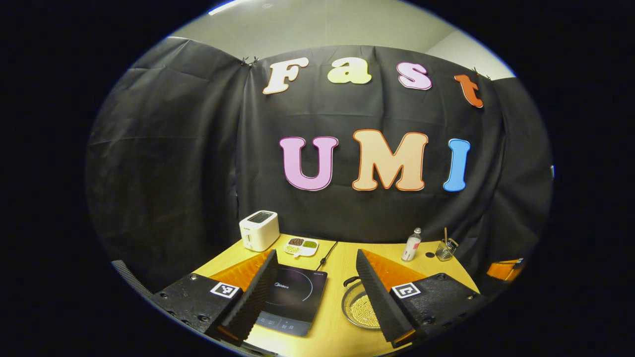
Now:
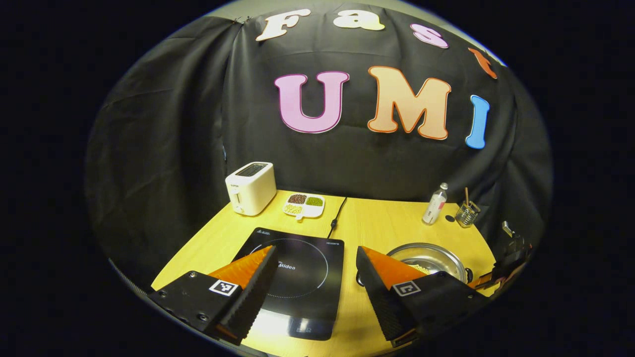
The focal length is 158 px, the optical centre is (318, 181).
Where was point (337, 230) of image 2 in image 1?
[325, 266]
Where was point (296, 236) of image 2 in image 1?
[292, 267]
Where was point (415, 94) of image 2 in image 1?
[393, 153]
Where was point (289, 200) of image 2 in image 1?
[290, 242]
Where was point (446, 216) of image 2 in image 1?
[427, 253]
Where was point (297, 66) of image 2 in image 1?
[298, 128]
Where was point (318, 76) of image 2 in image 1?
[314, 141]
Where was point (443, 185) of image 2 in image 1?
[417, 230]
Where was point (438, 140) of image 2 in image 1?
[415, 191]
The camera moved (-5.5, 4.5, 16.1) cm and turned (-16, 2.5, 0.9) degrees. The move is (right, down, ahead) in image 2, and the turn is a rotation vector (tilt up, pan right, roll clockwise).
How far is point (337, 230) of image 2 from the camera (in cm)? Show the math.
Match in image 1: (325, 266)
Lens distortion: too large to triangulate
Depth by eye ≈ 49.9 cm
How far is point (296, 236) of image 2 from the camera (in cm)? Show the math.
Match in image 1: (292, 267)
Lens distortion: too large to triangulate
Depth by eye ≈ 40.9 cm
